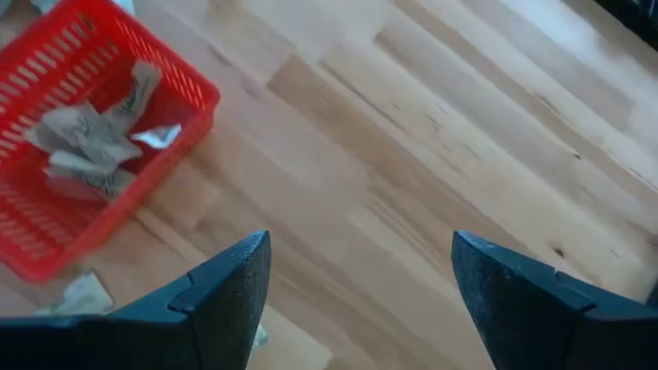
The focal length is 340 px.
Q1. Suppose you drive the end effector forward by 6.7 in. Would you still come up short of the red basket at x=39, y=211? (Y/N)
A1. N.

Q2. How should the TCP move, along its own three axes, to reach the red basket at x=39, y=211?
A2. Left by 8.5 in, down by 1.6 in, forward by 4.4 in.

